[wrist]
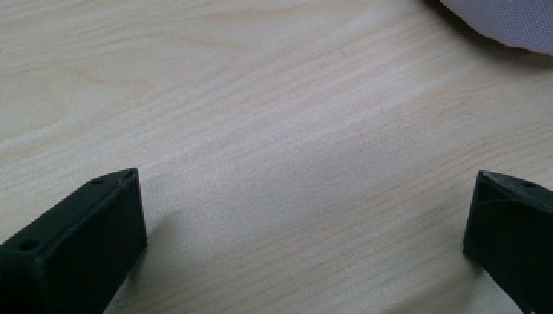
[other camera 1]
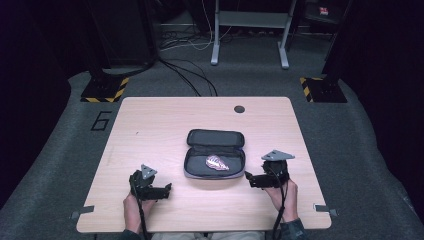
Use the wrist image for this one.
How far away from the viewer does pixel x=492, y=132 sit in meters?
Somewhere near 0.118 metres.
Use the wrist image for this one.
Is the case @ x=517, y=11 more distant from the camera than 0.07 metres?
yes
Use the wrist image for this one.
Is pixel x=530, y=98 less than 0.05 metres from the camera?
no
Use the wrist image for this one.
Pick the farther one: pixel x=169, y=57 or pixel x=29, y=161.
Pixel x=169, y=57 is further.
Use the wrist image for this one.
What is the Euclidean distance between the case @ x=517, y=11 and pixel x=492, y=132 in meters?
About 0.050 metres.
